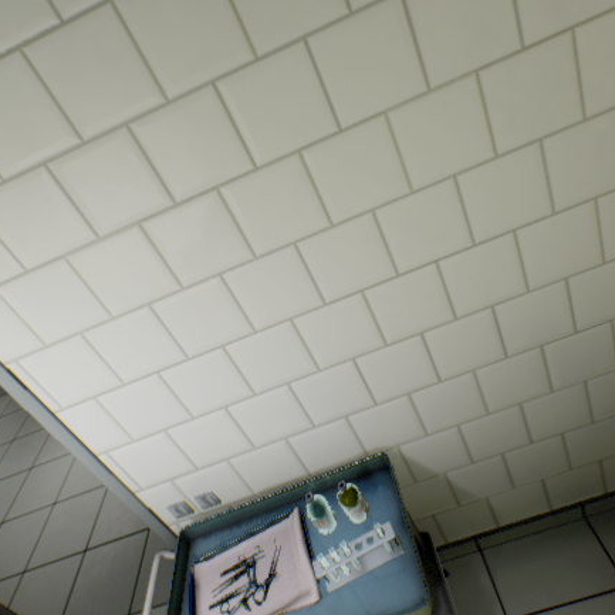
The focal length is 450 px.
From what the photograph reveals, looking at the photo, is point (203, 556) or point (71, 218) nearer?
point (71, 218)

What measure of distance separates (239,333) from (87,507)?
293cm

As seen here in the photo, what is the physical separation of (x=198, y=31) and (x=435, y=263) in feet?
3.07

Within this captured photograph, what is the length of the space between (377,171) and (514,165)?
0.40 m

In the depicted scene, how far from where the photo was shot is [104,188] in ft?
3.99

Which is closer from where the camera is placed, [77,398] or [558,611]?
[77,398]

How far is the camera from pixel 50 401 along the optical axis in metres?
1.64

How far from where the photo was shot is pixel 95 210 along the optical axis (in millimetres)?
1250

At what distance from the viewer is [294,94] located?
110 cm

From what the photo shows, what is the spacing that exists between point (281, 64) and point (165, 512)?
181cm

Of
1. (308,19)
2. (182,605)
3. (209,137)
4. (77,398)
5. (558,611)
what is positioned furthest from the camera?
(558,611)

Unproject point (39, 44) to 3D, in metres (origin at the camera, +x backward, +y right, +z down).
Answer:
(-1.00, -0.63, -0.62)

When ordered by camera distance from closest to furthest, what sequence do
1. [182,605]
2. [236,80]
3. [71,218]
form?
[236,80]
[71,218]
[182,605]

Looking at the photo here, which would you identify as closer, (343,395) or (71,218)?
(71,218)

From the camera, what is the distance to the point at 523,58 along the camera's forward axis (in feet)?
3.57

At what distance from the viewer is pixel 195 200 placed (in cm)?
125

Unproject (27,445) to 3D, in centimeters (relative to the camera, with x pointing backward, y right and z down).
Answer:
(-467, -274, 131)

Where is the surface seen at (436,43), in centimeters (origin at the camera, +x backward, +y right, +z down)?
(-106, 32, -66)

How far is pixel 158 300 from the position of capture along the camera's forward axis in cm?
143

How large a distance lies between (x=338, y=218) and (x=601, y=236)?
2.75ft

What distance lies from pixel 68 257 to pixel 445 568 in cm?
217

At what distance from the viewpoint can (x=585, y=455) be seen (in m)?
2.01

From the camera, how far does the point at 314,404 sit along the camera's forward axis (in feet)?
5.68
